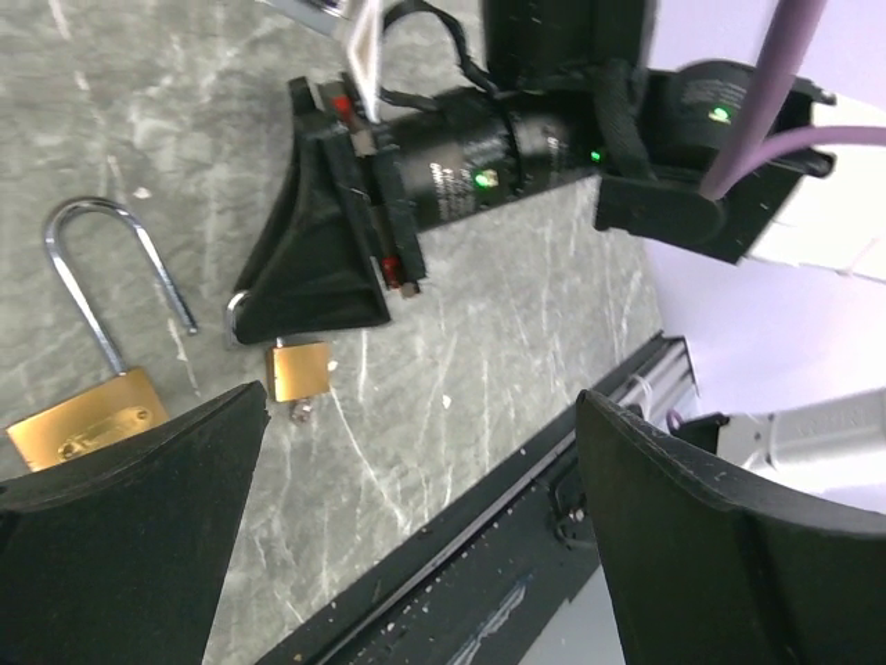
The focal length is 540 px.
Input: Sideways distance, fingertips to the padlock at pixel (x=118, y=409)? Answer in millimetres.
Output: left: 141 millimetres
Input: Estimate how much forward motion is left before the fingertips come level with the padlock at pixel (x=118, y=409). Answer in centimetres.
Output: 4.6 centimetres
